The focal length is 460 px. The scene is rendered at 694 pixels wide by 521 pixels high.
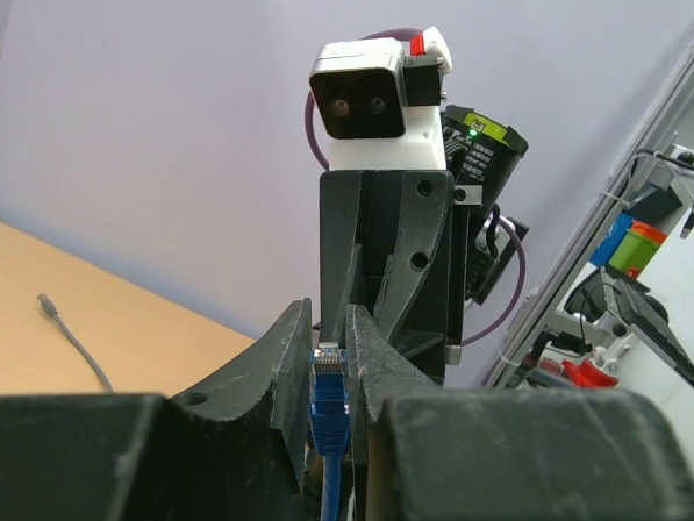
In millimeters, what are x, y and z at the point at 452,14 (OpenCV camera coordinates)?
(162, -378, 694)

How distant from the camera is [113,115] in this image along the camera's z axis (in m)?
0.786

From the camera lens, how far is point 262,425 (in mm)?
62

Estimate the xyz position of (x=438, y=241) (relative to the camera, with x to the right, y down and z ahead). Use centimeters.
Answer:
(3.9, -0.8, 19.5)

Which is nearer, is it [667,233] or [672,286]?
[672,286]

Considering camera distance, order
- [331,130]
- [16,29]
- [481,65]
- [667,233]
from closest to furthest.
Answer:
[331,130]
[481,65]
[16,29]
[667,233]

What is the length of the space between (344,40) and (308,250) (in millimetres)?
352

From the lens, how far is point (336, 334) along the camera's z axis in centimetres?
17.9

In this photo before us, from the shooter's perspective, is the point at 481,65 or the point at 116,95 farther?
the point at 116,95

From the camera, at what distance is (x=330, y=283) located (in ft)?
0.641

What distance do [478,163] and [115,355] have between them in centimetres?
60.7

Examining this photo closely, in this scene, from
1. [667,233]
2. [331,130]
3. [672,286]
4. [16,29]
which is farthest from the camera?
[667,233]

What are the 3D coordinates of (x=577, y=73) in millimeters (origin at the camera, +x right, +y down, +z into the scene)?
(360, -292, 705)

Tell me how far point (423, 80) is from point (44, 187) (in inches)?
34.16

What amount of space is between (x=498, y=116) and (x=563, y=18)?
0.167 metres

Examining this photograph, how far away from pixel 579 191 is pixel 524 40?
0.848 ft

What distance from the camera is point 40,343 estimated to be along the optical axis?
2.022 ft

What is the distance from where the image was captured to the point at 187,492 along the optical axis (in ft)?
0.144

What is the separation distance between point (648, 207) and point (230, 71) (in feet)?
13.244

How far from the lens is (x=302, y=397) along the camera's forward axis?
11.3 cm

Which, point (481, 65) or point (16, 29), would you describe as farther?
point (16, 29)

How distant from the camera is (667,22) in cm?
67.8

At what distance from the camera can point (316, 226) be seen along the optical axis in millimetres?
804
